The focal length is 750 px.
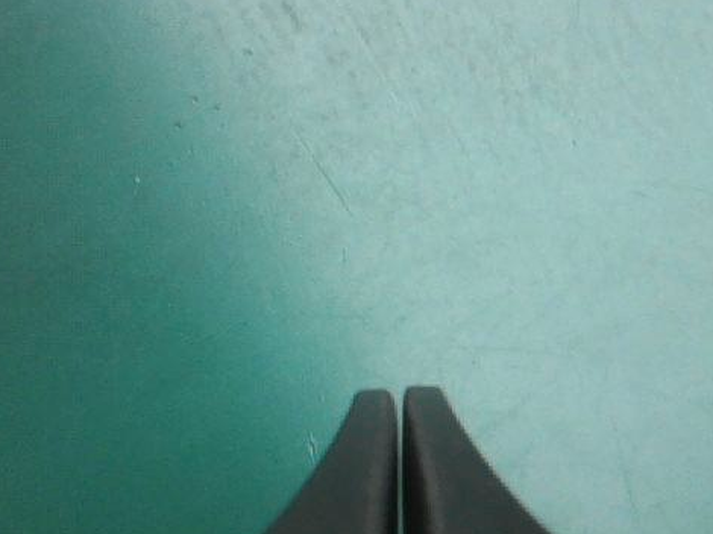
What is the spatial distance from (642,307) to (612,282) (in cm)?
1.3

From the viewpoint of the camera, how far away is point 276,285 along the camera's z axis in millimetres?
268

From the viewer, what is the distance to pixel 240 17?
0.298 m

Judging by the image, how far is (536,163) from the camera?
0.890 ft

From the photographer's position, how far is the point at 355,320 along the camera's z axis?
0.858 ft

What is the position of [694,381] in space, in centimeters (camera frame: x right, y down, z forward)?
(11.2, 3.8, 24.6)

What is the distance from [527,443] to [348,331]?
7.0 cm

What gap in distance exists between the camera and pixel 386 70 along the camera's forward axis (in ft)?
0.940

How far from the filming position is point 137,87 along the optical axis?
29.4 centimetres

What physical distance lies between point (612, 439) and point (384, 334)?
0.082 m

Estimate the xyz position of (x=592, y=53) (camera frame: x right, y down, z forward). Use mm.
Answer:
(90, -81, 281)

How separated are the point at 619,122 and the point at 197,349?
0.173m

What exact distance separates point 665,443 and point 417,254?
0.103 metres

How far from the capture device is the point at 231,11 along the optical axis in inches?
11.77

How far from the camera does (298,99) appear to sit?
0.939 ft

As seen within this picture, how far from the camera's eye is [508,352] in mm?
254

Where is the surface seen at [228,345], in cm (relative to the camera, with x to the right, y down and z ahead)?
(-4.4, 2.7, 26.4)

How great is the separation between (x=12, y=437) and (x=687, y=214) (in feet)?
0.801
